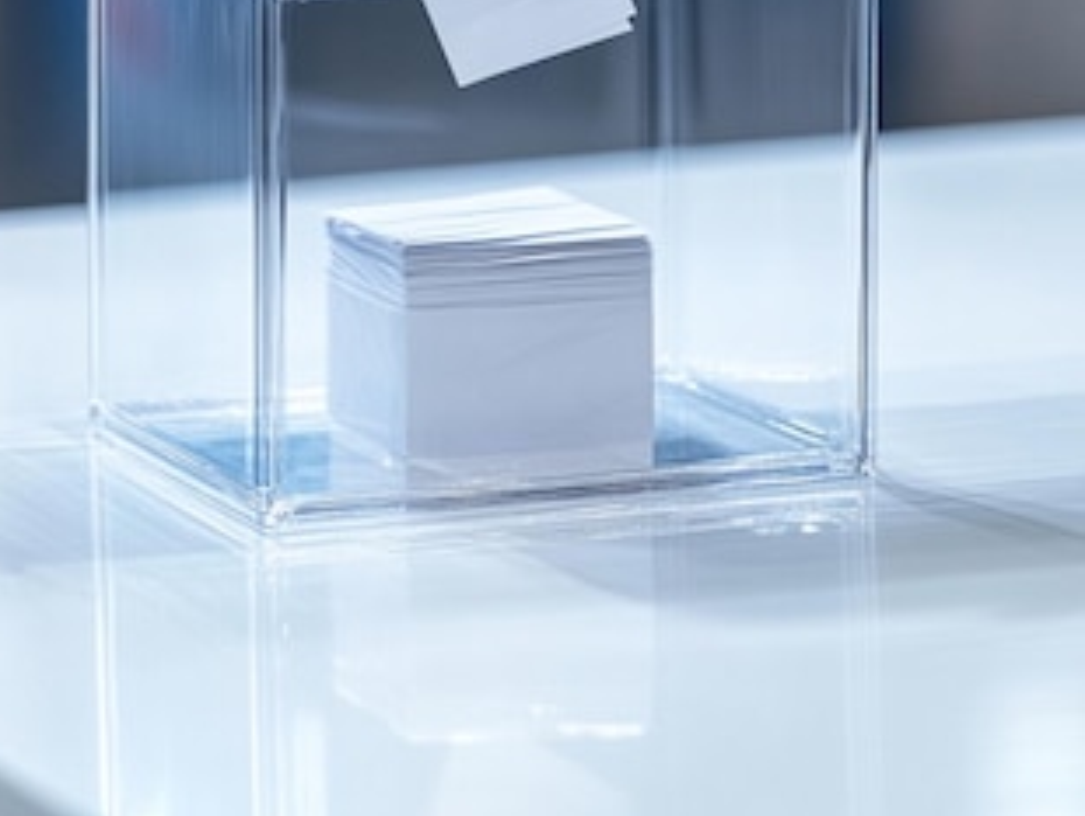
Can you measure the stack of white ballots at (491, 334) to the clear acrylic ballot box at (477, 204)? Best guess: 0.05 m.
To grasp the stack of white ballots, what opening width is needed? Maybe 0.08 m.
